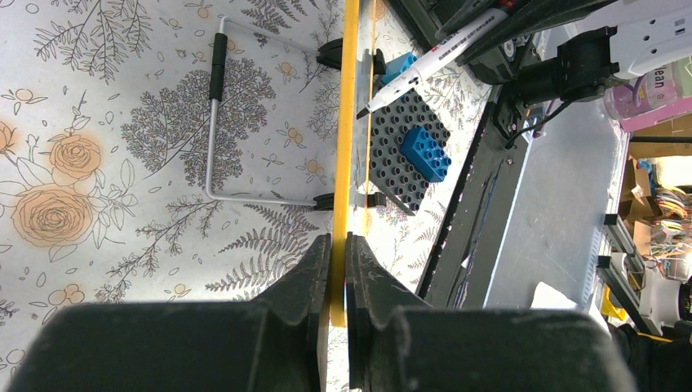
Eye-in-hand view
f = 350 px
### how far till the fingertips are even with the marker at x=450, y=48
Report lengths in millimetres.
Estimated 76 mm.

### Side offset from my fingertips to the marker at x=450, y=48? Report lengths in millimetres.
Around 50 mm to the right.

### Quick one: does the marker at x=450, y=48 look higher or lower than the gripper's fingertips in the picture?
The marker at x=450, y=48 is higher in the picture.

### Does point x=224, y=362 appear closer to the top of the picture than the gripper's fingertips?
No.

